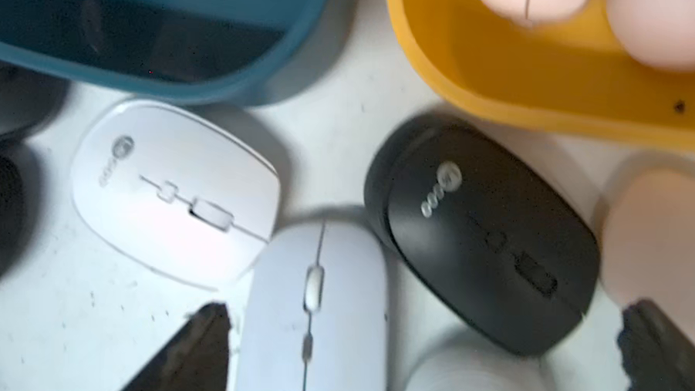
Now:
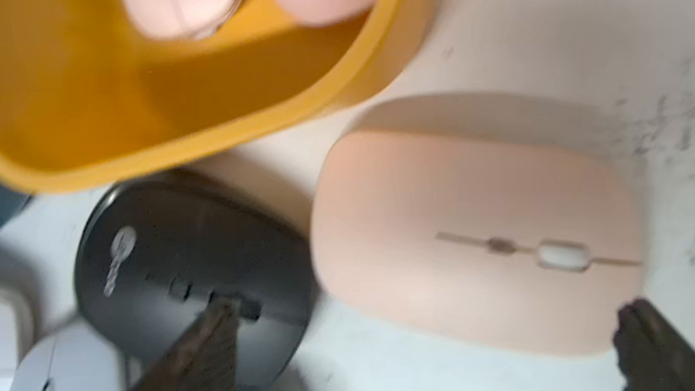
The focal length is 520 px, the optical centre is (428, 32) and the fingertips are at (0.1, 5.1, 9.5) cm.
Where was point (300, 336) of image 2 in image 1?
[573, 325]
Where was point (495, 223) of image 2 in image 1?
out of view
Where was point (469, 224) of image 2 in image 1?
out of view
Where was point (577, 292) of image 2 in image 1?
out of view
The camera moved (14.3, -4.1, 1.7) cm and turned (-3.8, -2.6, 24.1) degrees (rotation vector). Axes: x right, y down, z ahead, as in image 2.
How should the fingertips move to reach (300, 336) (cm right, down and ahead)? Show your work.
Match in image 1: (573, 325)
Lens distortion: small
Without the rotation = (573, 325) rotated by (3.8, 2.6, -24.1) degrees = (693, 200)
Disparity in x = 693 - 300 = 393 px
Pixels from centre = 693 - 428 = 265 px
Depth = (focal length * move right - pixels from centre * move ahead) / disparity = (520 * 14.3 - 265 * 1.7) / 393 = (7436 - 450.5) / 393 = 6985.5 / 393 = 17.8 cm
Right of the camera ~ -4.4 cm
Down from the camera ~ 9.7 cm
Offset = (right, down, depth) - fingertips = (-4.4, 9.7, 17.8) - (0.1, 5.1, 9.5) = (-4.5, 4.6, 8.3) cm
Between the fingers? no
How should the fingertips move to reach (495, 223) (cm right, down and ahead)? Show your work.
Match in image 1: out of view, so can't triangulate
Estimated depth ~ 15.9 cm
Right of the camera ~ 2.1 cm
Down from the camera ~ 5.4 cm
Offset = (right, down, depth) - fingertips = (2.1, 5.4, 15.9) - (0.1, 5.1, 9.5) = (2.0, 0.3, 6.4) cm
Between the fingers? no
